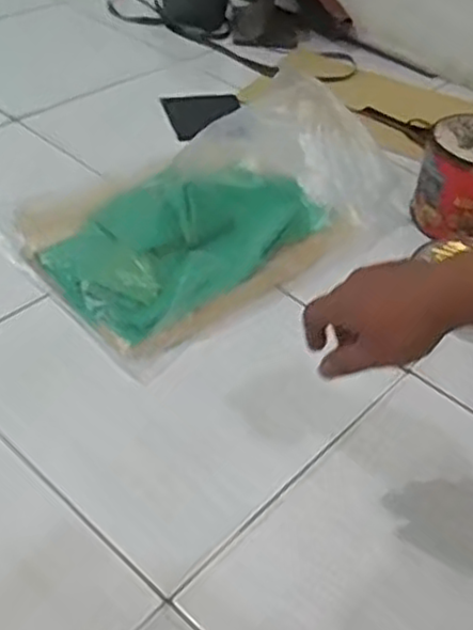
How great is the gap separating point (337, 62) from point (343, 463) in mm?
1029

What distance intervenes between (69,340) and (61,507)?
0.232 metres

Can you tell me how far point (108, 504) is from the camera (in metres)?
0.775

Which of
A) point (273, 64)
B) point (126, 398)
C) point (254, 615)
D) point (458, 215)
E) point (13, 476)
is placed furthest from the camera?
point (273, 64)

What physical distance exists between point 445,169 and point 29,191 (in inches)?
23.79

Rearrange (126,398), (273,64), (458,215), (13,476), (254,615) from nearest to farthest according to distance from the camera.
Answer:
(254,615), (13,476), (126,398), (458,215), (273,64)

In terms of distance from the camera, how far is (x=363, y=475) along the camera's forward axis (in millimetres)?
806

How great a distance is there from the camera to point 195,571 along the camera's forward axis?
72.8 centimetres

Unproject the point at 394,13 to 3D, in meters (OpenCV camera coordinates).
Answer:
(0.347, -0.661, 1.620)

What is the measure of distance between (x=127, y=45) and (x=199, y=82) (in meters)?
0.222

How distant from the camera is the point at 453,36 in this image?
1.577 meters

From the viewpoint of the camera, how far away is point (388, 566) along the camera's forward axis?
732 millimetres

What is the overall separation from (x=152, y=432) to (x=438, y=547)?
0.316 metres

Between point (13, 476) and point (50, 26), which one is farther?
point (50, 26)

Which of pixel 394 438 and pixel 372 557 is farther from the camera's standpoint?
pixel 394 438

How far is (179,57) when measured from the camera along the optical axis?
157.8 cm

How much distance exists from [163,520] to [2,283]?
400 mm

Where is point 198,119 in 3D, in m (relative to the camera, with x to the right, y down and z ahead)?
(-0.068, -0.348, 1.333)

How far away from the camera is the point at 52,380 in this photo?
889 mm

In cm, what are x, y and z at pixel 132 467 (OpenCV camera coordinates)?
(-10.7, 15.6, 80.6)

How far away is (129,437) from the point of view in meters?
0.837

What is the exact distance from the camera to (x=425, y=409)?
2.877 feet
